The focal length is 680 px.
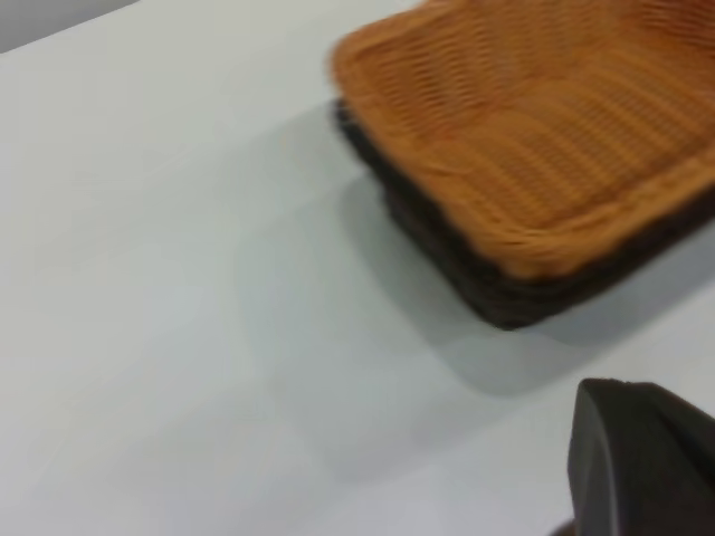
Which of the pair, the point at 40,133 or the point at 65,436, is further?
the point at 40,133

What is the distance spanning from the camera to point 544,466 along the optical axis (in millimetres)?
402

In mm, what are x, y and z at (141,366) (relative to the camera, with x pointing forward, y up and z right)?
(444, -59, -144)

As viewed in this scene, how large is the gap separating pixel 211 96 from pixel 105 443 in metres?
0.299

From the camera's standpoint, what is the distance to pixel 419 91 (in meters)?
0.488

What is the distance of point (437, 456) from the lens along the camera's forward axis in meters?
0.407

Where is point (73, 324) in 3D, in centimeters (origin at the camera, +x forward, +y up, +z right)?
(46.2, -3.2, -19.5)

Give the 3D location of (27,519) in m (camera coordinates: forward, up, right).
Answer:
(0.394, -0.139, -0.193)

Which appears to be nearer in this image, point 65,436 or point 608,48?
point 65,436

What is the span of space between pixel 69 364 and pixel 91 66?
289 millimetres

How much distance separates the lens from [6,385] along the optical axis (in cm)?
43.9

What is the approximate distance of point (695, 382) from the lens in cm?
42.8

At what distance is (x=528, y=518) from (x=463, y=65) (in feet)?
1.018

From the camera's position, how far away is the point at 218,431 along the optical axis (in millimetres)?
419

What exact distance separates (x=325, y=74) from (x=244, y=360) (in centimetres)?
27.1

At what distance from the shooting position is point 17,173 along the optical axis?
21.10 inches

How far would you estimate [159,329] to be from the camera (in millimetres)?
458

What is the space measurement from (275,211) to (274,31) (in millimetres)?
203

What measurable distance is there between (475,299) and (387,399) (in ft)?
0.273

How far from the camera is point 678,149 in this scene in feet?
1.650

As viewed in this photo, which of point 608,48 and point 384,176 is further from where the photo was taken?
point 608,48
